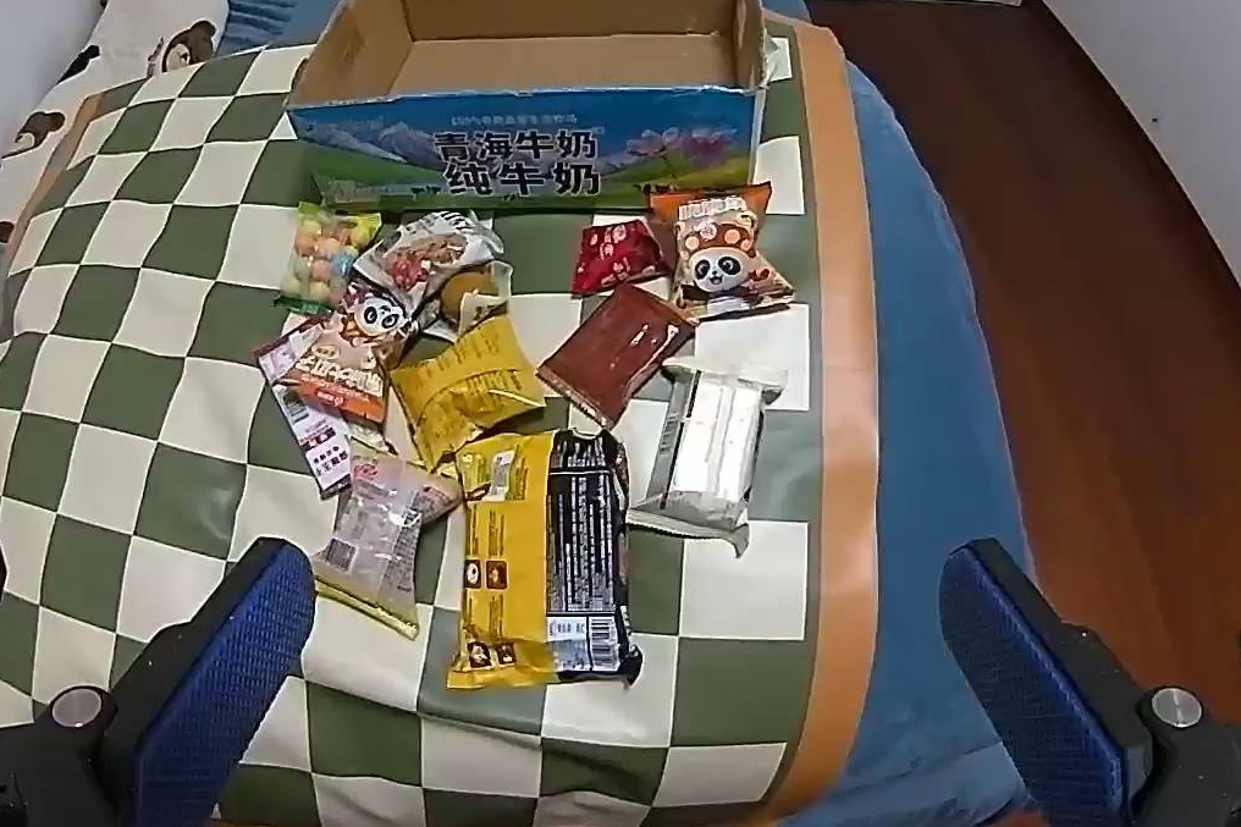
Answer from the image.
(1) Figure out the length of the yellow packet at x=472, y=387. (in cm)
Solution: Around 8.9 centimeters long.
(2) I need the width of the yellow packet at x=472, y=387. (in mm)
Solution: I'd say 60 millimeters.
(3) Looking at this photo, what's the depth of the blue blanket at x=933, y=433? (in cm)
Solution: 49.4 centimeters.
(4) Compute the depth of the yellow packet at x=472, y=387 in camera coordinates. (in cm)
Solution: Approximately 48.4 centimeters.
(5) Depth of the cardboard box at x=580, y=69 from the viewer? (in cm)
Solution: Roughly 66.6 centimeters.
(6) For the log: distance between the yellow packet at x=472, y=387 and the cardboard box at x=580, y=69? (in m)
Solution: They're about 0.334 meters apart.
